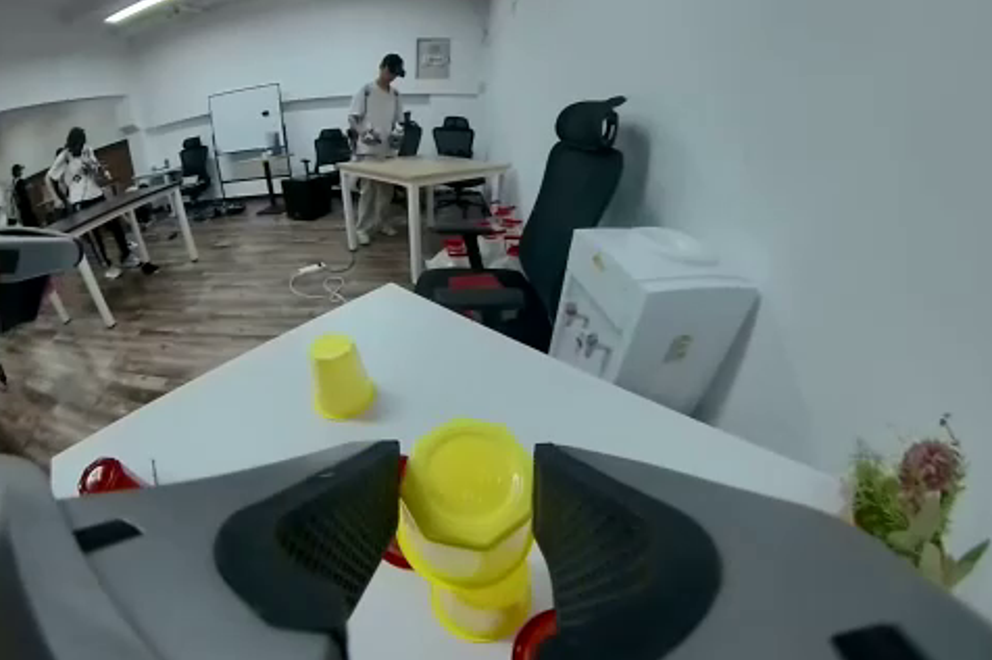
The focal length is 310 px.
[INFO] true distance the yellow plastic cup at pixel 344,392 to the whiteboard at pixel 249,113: 523 centimetres.
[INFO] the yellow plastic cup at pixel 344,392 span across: 5 centimetres.
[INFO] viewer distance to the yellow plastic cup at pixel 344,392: 31 centimetres.
